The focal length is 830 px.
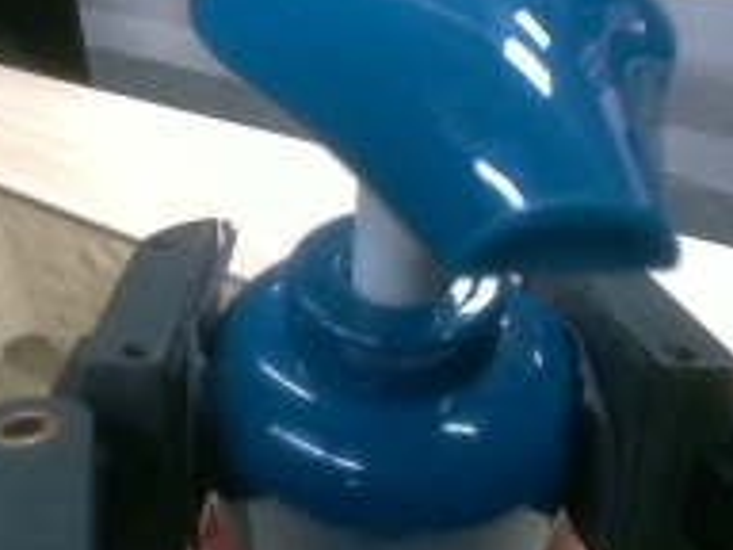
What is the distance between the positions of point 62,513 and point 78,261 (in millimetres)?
243

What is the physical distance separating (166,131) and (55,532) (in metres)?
0.428

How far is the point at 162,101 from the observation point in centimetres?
174.2

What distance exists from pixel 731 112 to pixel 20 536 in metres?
1.868

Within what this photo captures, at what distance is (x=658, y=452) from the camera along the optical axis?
0.239ft

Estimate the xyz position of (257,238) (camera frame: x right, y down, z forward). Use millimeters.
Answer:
(-52, -17, 387)

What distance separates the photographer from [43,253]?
291 mm

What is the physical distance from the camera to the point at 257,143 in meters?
0.449

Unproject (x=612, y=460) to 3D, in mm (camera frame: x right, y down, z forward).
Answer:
(21, 16, 75)

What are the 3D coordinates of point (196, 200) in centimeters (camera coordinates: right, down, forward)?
(-8.6, -3.8, 41.0)

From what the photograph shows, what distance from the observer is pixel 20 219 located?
0.932 feet

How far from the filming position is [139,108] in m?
0.480

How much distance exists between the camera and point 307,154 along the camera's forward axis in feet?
1.451

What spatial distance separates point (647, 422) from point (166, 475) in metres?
0.041

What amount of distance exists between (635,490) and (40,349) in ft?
0.967

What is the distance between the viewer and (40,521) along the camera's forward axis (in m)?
0.055

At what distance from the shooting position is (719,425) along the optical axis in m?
0.072
